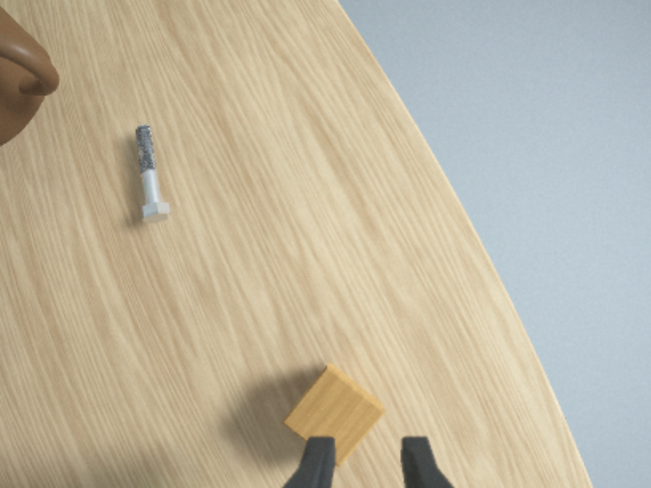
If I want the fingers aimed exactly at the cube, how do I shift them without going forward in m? 0.012 m left, 0.000 m up
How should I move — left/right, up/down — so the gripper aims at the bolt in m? 0.099 m left, 0.095 m up
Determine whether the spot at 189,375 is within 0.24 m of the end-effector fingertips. yes
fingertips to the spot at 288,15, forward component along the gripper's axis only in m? 0.097 m
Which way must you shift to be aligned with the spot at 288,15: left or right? left
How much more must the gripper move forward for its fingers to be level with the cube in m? 0.036 m
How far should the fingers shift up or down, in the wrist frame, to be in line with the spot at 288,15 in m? 0.188 m up
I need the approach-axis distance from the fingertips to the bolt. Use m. 0.069 m
